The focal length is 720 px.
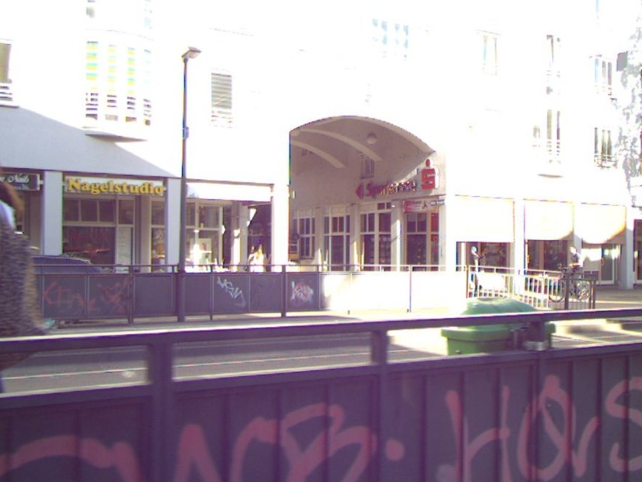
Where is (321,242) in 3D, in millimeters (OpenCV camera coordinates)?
(-30, 44, 33180)

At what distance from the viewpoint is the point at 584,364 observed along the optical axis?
30.4ft

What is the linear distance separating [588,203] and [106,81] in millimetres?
20014

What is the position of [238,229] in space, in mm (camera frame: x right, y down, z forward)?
(-2832, -368, 24601)

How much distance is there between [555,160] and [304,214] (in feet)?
42.0

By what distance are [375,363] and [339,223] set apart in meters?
23.4

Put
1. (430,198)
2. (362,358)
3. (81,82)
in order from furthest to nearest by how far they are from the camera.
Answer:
(430,198) > (81,82) > (362,358)

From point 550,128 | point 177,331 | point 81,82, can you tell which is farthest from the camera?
point 550,128

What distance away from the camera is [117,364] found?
29.4 feet

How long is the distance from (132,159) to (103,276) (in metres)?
8.41

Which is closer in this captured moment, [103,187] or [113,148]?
[113,148]

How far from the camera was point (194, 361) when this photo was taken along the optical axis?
9174 mm

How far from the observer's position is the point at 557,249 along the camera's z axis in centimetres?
3321

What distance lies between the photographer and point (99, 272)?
39.1ft

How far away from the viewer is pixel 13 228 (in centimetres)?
272

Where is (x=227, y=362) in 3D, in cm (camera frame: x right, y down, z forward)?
(-120, 149, 919)

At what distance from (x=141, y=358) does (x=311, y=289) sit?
15.7ft

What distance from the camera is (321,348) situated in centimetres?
1049

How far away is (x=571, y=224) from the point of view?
29.1 metres

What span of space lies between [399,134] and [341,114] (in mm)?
2353

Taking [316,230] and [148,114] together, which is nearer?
[148,114]

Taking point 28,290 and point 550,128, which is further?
point 550,128

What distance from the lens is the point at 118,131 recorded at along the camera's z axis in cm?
1957
